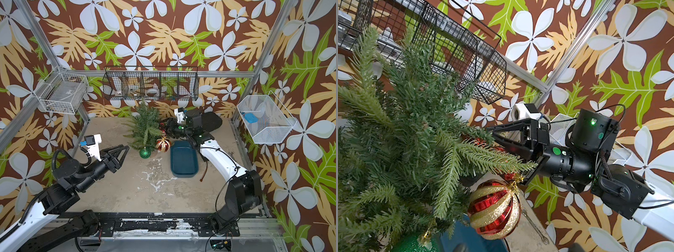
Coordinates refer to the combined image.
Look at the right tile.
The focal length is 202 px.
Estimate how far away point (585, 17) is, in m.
0.809
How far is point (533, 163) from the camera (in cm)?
28.3
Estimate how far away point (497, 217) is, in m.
0.240
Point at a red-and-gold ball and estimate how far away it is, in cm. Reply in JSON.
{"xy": [495, 210], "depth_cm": 24.1}
